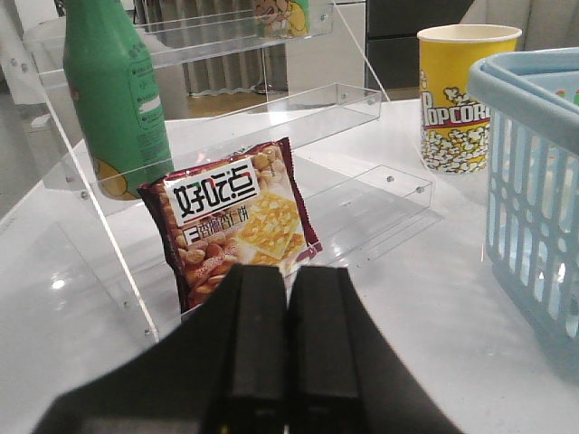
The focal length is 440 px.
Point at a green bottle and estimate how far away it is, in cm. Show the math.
Position in the image: (113, 90)
Opposite edges: (74, 106), (158, 84)
Size in the image = sqrt((158 - 74)^2 + (106 - 84)^2) = 87 px
True size: about 6.5 cm
Depth = focal length * true size / size in the image = 440 * 6.5 / 87 = 32.9 cm
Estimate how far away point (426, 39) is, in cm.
54.1
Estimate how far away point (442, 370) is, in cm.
32.0
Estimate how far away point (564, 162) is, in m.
0.266
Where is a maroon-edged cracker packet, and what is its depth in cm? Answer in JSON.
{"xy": [236, 218], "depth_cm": 37.2}
